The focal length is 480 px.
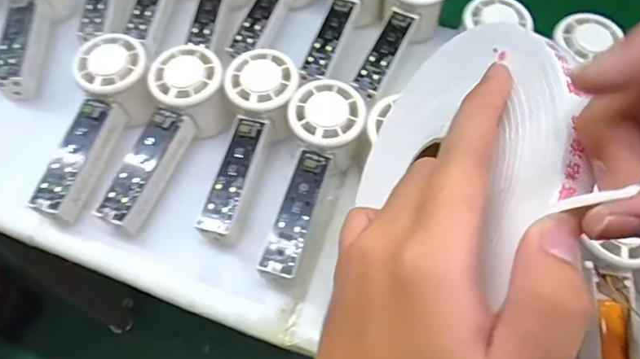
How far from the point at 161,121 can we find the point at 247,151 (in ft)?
0.223

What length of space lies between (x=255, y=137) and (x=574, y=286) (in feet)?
0.885

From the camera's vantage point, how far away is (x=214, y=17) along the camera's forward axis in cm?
43.8

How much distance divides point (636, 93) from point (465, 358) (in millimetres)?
85

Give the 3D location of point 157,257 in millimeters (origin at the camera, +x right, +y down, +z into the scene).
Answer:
(-122, 59, 360)

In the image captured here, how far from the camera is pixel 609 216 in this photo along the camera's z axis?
13.4 cm

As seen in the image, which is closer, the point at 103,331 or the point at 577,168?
the point at 577,168

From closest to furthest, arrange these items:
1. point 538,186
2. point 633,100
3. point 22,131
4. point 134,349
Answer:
point 633,100 < point 538,186 < point 22,131 < point 134,349

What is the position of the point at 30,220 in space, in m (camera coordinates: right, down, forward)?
(-0.225, 0.032, 0.370)

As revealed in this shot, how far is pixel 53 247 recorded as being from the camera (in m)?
0.364

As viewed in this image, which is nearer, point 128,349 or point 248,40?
point 248,40

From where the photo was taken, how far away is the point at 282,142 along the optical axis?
0.394 metres

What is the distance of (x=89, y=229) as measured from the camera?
0.367 meters

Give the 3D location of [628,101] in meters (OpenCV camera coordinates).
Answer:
(0.083, -0.021, 0.131)

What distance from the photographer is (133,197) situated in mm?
343

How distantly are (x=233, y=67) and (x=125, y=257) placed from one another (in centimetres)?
16.7

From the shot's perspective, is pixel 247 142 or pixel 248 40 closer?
pixel 247 142

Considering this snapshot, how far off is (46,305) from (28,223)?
80.2 cm

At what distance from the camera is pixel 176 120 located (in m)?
0.369

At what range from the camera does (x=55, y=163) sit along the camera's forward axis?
353mm

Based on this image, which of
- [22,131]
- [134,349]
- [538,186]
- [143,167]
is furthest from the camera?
[134,349]

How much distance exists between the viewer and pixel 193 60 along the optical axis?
374 mm

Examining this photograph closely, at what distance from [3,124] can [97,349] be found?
0.757 meters
